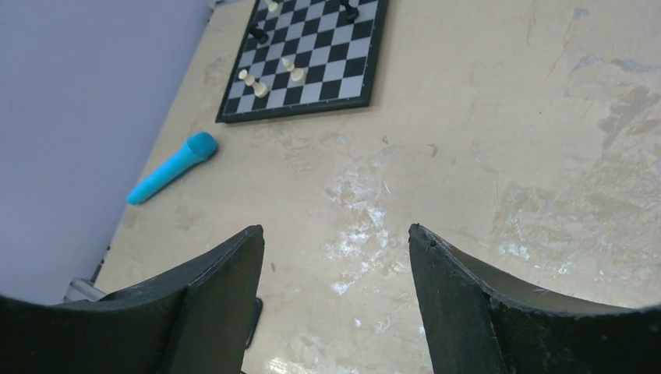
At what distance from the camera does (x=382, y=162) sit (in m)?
0.455

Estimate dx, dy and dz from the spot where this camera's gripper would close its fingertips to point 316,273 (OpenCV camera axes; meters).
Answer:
(-0.024, 0.081, 0.296)

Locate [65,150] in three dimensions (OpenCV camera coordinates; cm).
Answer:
(-53.9, -8.1, 66.5)

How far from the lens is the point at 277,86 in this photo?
58.2 cm

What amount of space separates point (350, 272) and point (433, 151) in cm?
18.3

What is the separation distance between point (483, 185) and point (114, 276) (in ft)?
2.233

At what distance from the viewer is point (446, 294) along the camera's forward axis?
3.77 inches

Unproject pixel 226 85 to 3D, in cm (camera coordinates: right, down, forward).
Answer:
(-22.8, -21.9, 69.6)

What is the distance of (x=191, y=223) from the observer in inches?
23.57

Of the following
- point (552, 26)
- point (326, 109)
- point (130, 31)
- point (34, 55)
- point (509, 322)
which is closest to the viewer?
point (509, 322)

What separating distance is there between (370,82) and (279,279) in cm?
30.6

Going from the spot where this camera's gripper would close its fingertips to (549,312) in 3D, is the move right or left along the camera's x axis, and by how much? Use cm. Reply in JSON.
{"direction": "right", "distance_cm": 3.4}

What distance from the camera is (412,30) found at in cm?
50.9

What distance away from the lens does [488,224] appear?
364 millimetres

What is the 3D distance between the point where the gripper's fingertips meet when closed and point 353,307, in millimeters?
281

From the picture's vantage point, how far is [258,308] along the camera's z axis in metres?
0.468

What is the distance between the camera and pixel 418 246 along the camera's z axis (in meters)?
0.128

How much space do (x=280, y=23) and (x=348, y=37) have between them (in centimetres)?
17.8

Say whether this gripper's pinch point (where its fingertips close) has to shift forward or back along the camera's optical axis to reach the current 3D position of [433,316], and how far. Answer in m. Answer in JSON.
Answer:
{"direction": "back", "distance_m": 0.039}

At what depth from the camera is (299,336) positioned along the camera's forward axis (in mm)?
424

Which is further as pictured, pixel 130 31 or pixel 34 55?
pixel 130 31

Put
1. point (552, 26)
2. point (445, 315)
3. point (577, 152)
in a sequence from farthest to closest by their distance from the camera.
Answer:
point (552, 26)
point (577, 152)
point (445, 315)

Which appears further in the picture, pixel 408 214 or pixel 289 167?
pixel 289 167

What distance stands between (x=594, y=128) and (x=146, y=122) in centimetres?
84.6

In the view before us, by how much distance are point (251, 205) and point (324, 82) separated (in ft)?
0.741

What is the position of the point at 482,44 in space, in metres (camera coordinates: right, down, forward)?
(0.193, -0.194, 0.443)

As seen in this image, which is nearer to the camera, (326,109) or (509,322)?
(509,322)
